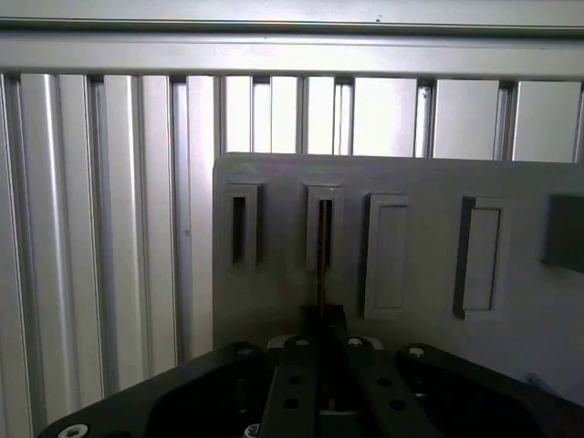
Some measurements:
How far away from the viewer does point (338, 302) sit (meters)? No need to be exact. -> 0.17 m
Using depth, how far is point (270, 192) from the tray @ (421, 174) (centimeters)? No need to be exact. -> 7 cm
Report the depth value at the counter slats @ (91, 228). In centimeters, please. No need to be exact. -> 18 cm
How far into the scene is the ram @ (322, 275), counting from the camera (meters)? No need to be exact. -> 0.16 m
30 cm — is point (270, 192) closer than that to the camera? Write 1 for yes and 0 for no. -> 1
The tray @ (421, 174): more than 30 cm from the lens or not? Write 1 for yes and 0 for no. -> 0
